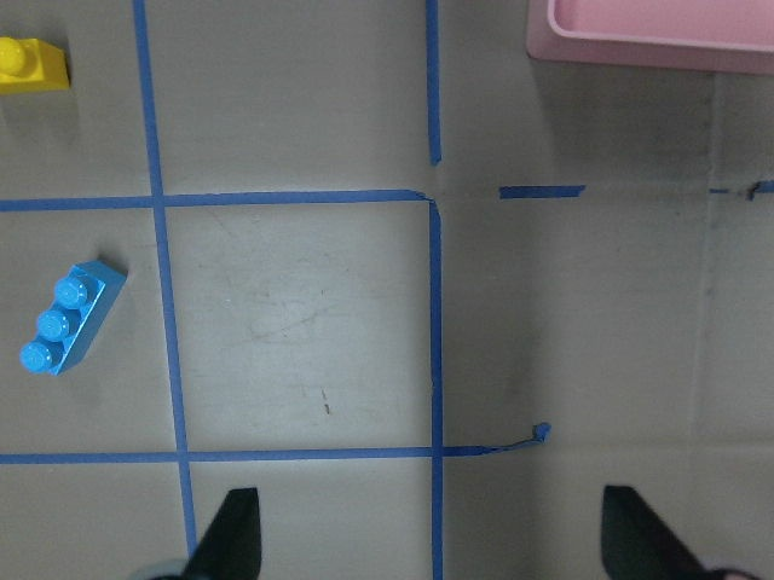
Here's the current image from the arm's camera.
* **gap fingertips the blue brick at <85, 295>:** 0.394 meters
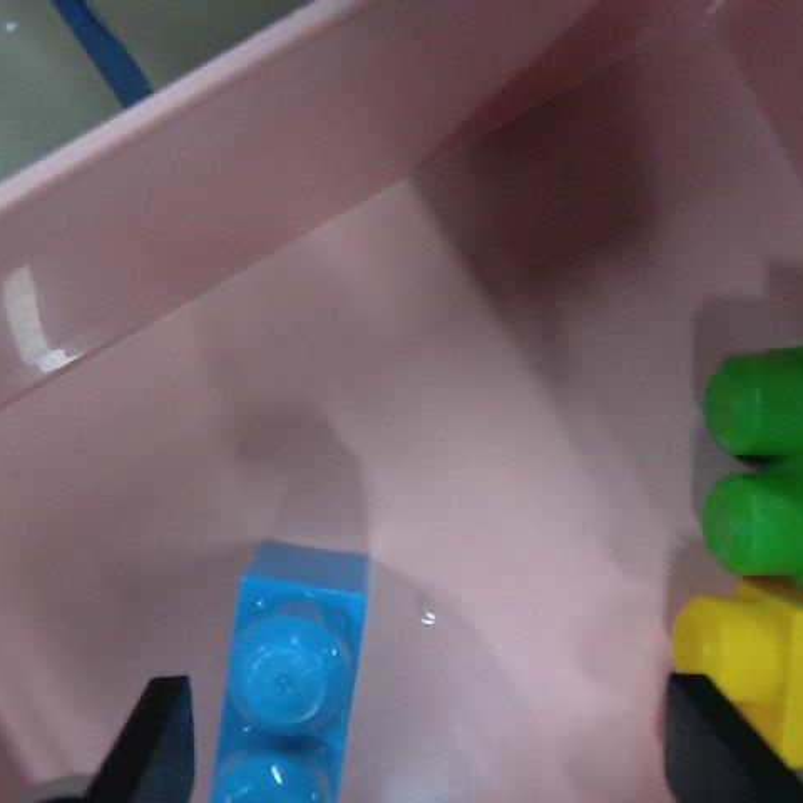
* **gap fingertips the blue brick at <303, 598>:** 0.045 meters
